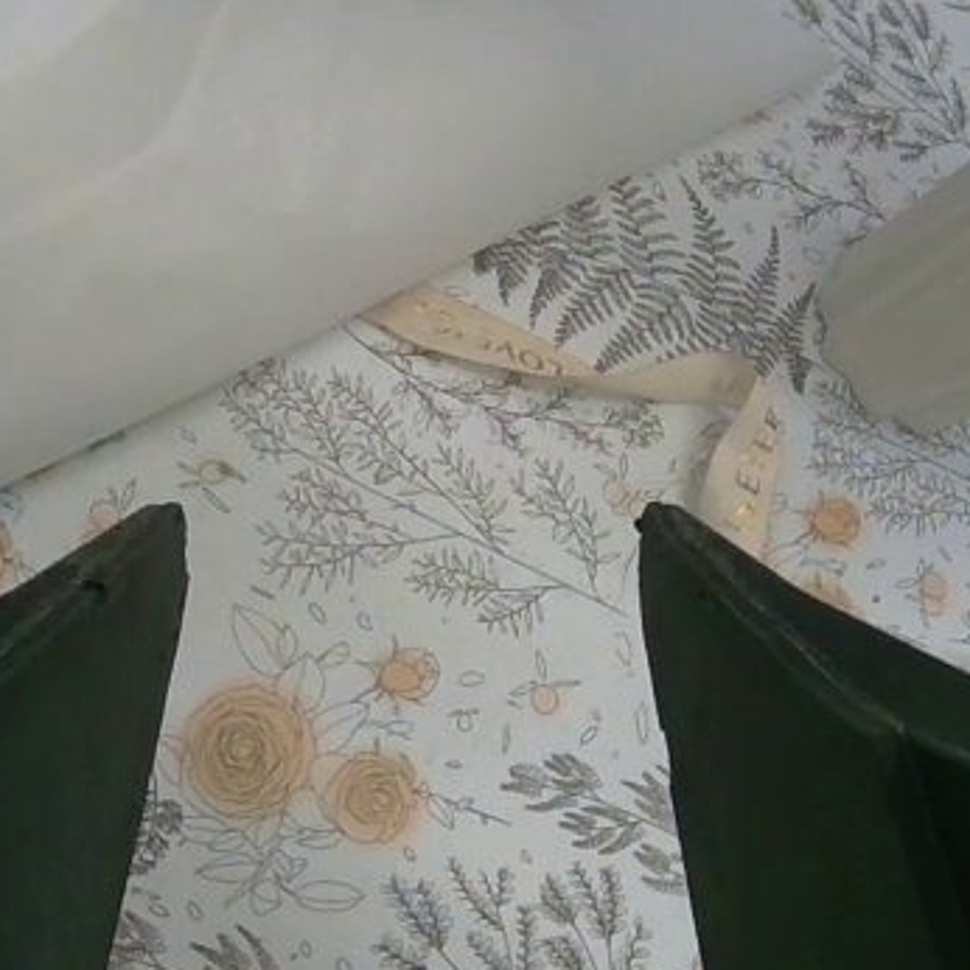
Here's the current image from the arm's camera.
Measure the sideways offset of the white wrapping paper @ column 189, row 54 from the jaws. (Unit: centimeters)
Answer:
7 centimeters to the left.
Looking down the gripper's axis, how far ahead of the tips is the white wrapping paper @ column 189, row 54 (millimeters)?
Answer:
207 millimeters.
